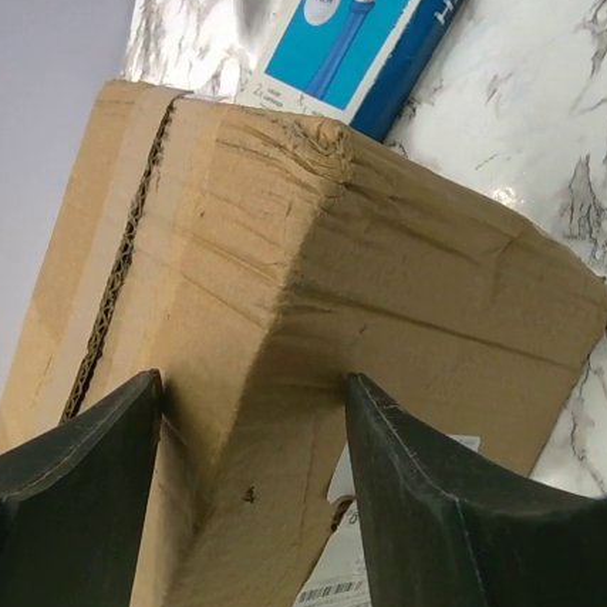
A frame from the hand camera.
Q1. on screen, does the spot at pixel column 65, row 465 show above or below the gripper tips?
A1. below

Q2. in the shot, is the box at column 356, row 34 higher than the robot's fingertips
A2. yes

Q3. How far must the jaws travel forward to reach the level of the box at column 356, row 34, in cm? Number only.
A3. 26.2

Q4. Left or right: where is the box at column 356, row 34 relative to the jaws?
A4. right

